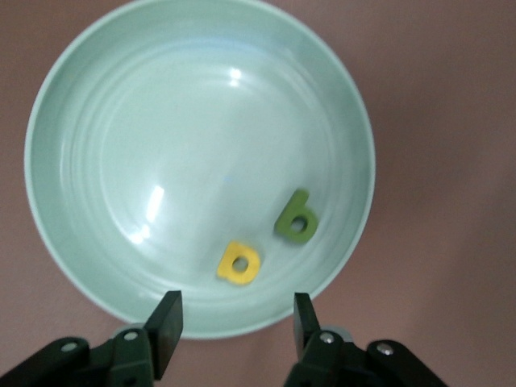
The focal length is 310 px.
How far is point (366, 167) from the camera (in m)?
0.189
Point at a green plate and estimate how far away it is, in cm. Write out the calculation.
Location: (96, 97)
Opposite edges: (24, 169), (375, 169)
Span in the image = 375 - 24 = 351 px
Physical span ≈ 19.8 cm
Depth = focal length · physical span / span in the image = 310 · 19.8 / 351 = 17.5 cm
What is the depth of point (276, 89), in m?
0.193
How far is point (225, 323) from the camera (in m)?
0.191
